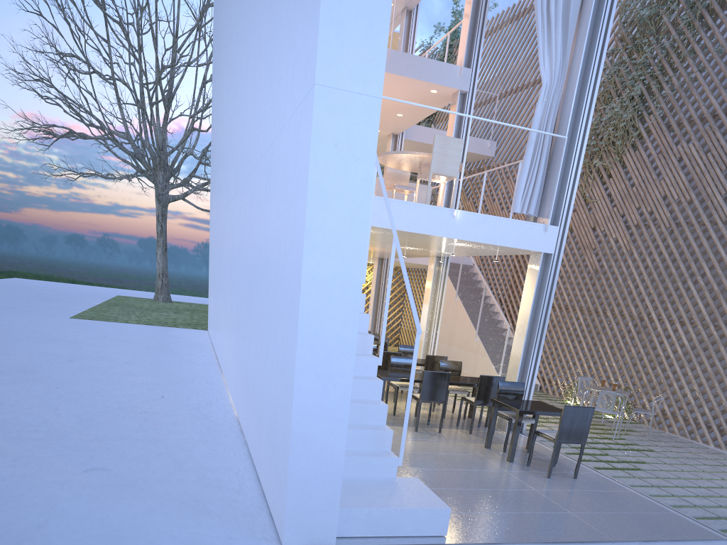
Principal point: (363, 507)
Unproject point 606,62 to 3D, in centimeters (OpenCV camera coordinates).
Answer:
(231, -423, 555)

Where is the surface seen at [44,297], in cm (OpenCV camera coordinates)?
(-612, -402, 1120)

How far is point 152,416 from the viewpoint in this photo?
360cm

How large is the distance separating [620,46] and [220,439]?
530cm

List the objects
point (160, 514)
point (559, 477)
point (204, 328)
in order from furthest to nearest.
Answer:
point (204, 328) > point (559, 477) > point (160, 514)

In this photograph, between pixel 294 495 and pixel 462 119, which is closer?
pixel 294 495

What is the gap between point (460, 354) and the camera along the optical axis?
7.07m

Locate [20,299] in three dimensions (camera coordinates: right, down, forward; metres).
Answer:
(-5.98, -3.62, 10.19)

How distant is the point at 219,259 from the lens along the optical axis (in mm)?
6003

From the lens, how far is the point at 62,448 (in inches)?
111

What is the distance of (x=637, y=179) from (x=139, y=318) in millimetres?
7375

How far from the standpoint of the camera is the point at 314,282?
5.79ft

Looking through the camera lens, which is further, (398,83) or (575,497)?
(398,83)

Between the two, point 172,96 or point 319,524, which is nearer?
point 319,524

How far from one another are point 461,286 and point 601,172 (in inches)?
78.6

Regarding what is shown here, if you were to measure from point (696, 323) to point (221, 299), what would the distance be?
4240 millimetres

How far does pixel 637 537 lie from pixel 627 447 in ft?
6.49

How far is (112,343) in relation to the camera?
6385 millimetres

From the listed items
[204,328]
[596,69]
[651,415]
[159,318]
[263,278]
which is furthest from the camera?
[159,318]

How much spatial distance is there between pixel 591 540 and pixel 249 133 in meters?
2.78

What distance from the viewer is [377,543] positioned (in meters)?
2.18

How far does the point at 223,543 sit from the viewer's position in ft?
6.74

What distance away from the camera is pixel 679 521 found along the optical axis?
2811 mm
